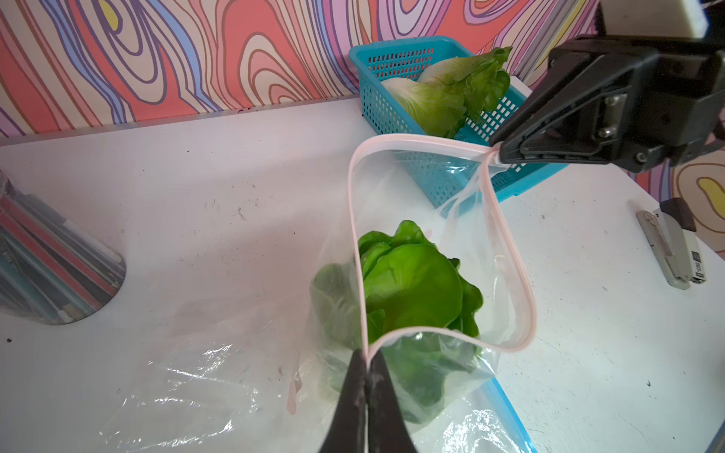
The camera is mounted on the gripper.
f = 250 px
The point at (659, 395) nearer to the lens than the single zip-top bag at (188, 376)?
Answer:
no
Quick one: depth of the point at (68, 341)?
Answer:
25.4 centimeters or so.
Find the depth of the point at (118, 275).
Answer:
I'd say 28.1 centimeters.
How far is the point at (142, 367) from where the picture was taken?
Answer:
I'd estimate 25.3 centimeters.
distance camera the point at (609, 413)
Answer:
The depth is 30.7 centimeters.
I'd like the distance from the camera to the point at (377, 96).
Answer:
Maybe 42.9 centimeters.
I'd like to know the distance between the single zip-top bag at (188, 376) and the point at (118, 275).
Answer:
Close to 13.4 centimeters.
